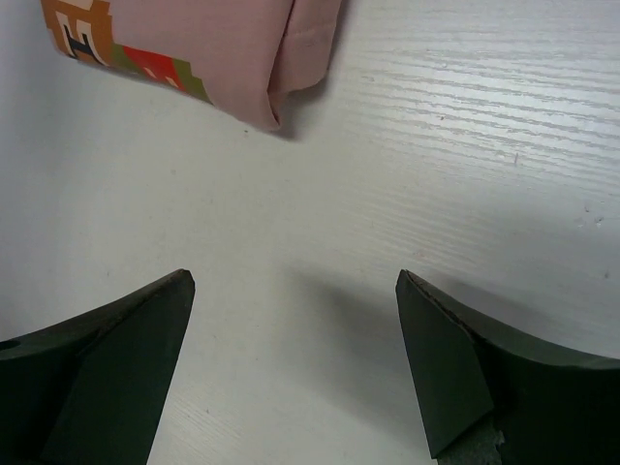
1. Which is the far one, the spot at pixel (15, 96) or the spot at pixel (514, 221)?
spot at pixel (15, 96)
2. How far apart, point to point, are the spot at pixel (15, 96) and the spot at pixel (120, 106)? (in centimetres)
16.3
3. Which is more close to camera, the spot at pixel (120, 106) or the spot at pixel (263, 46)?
spot at pixel (263, 46)
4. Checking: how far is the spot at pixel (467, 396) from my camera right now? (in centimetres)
8.5
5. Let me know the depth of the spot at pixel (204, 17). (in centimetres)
18.4
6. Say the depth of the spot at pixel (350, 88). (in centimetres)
19.9
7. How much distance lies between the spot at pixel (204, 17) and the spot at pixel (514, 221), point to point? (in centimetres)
17.6
